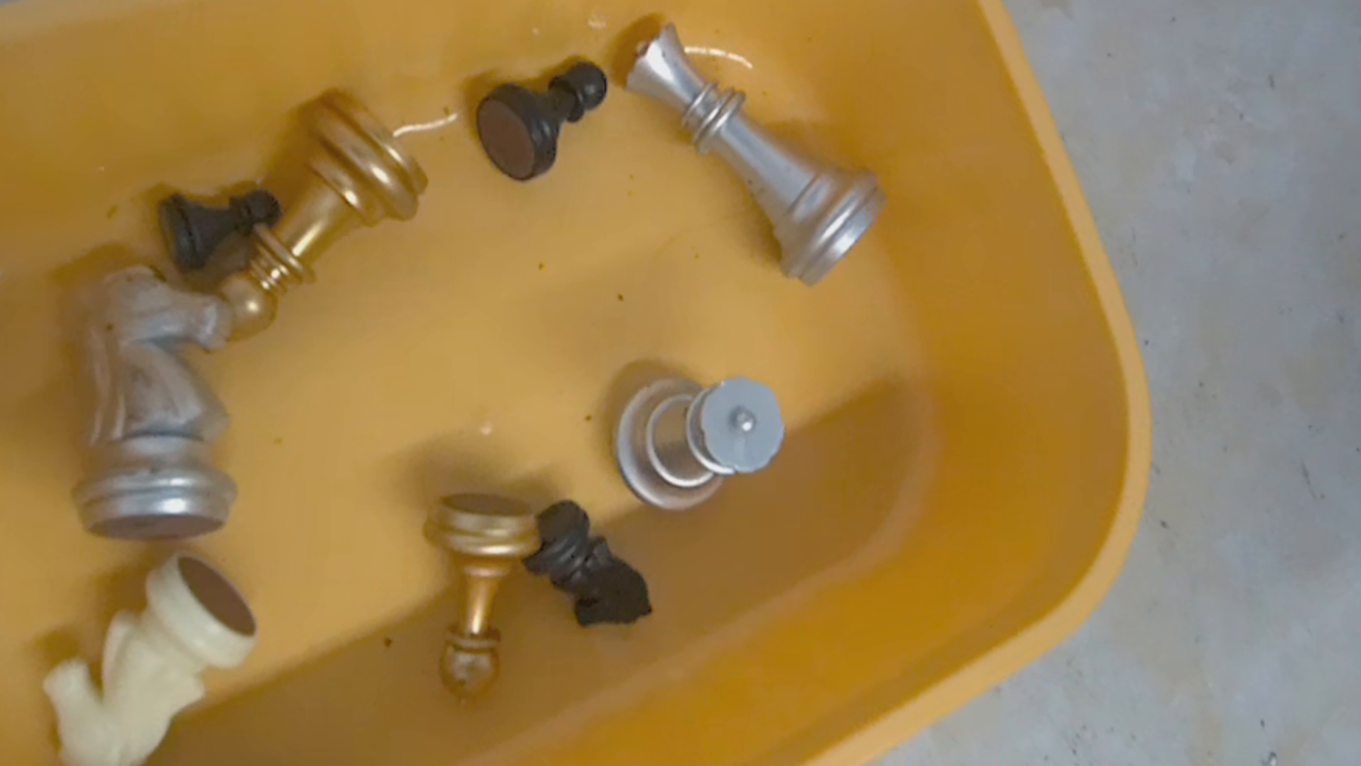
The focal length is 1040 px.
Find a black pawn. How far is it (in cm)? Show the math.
Location: (525, 118)
Opposite edges: (493, 163), (572, 62)
Apparent span = √((572 − 493)² + (163 − 62)²) = 128 px
Actual span ≈ 3.0 cm
Depth = focal length × actual span / apparent span = 1040 × 3.0 / 128 = 24.4 cm
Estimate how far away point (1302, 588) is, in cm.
30.0
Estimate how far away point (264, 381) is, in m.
0.227
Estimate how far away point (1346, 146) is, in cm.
33.0
